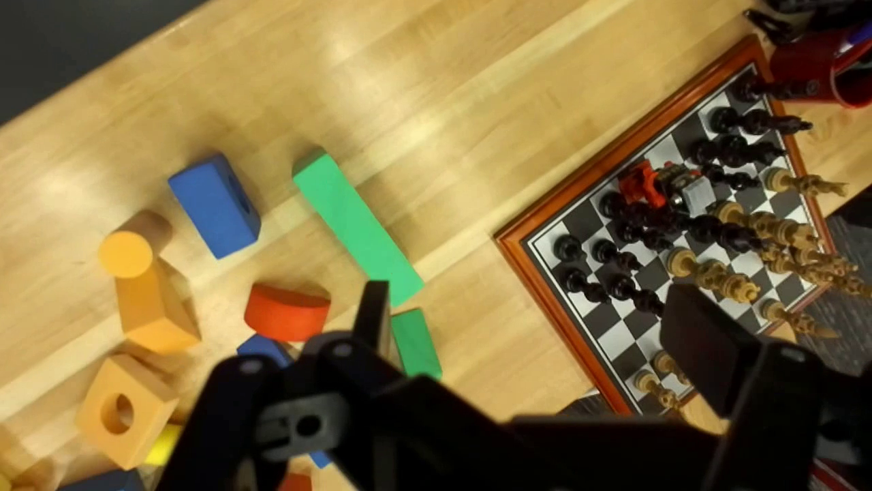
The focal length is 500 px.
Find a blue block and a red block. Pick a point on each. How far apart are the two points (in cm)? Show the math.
Blue block: pixel (207, 188), depth ≈ 39.1 cm
Red block: pixel (286, 314), depth ≈ 47.0 cm
Difference in the image plane ≈ 11.6 cm
Depth difference = 47.0 - 39.1 = 7.9 cm
Total distance = sqrt(difference in the image plane^2 + depth difference^2) = sqrt(11.6^2 + 7.9^2) = 14.0 cm
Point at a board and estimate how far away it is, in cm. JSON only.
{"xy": [610, 333], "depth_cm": 60.9}
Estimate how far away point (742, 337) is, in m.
0.125
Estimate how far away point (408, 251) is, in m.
0.532
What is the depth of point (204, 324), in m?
0.491
